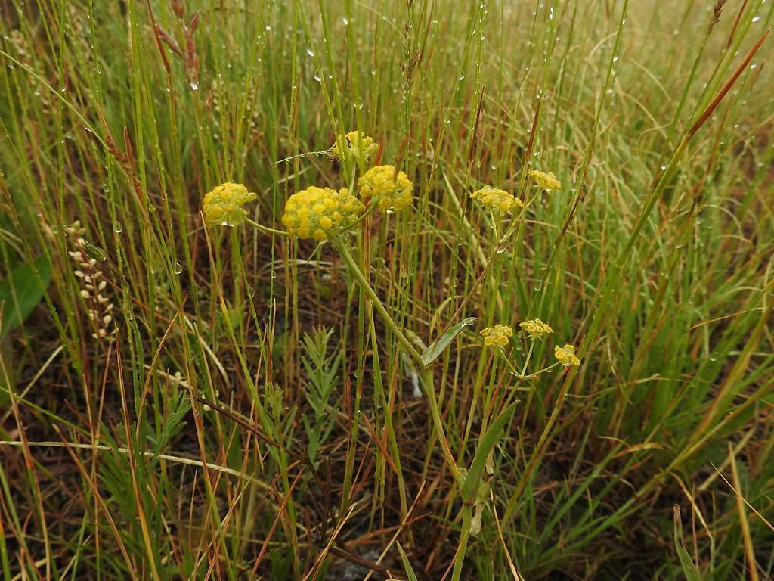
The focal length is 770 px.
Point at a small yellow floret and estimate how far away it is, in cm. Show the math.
Location: (320, 212)
Edge pixels: (282, 219), (364, 206)
Apparent size = √((364 - 282)² + (219 - 206)²) = 83 px
True size ≈ 2.1 cm
Depth = focal length × true size / apparent size = 770 × 2.1 / 83 = 19.5 cm
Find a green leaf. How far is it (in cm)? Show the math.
Location: (484, 453)
Edge pixels: (462, 499), (516, 399)
Apparent size = √((516 - 462)² + (499 - 399)²) = 114 px
True size ≈ 3.1 cm
Depth = focal length × true size / apparent size = 770 × 3.1 / 114 = 20.9 cm
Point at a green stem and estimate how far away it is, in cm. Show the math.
Location: (410, 350)
Edge pixels: (335, 238), (461, 485)
Apparent size = √((461 - 335)² + (485 - 238)²) = 277 px
True size ≈ 7.4 cm
Depth = focal length × true size / apparent size = 770 × 7.4 / 277 = 20.6 cm
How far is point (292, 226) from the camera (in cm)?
19.0
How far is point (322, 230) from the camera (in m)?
0.190
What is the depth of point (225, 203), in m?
0.199
